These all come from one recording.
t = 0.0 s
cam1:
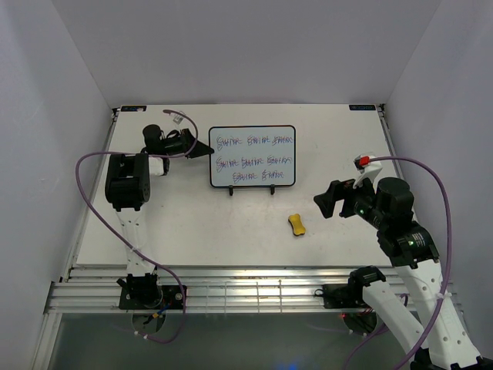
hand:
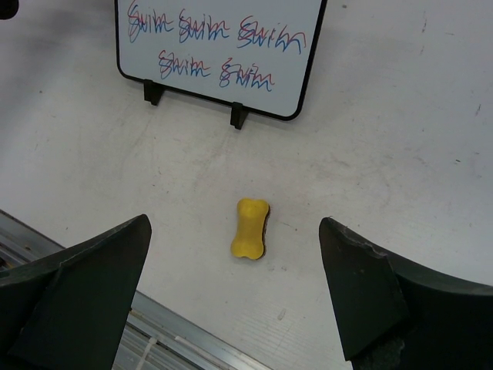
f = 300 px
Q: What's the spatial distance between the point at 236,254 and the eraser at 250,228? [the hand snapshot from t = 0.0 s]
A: about 36 mm
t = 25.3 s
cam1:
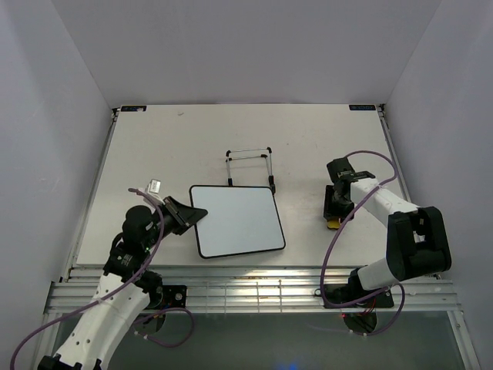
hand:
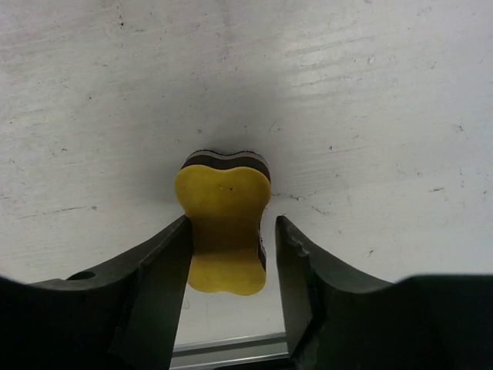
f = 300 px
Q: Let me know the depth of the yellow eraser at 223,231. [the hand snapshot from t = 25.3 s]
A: about 135 mm
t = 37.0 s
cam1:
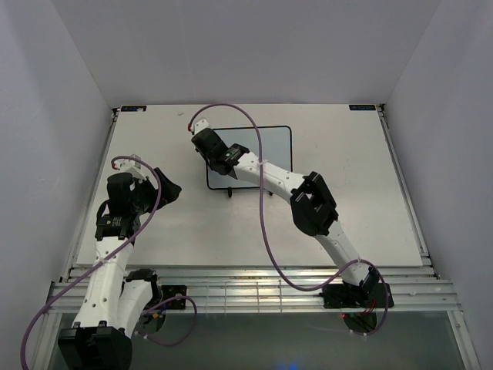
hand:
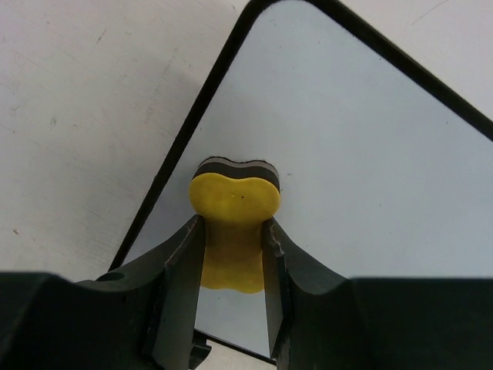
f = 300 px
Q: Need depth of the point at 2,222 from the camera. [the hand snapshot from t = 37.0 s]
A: about 205 mm
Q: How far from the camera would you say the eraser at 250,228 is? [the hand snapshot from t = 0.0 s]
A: about 366 mm
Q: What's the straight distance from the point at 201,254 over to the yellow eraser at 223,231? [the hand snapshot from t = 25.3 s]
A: about 18 mm
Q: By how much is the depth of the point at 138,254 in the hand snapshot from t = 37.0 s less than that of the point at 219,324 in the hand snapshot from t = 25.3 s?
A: 65 mm
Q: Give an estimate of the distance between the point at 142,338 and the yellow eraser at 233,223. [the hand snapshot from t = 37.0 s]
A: about 78 mm
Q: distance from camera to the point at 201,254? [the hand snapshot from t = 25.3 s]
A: about 143 mm
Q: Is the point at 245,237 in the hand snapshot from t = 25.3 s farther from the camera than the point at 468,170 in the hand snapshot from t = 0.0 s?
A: nope
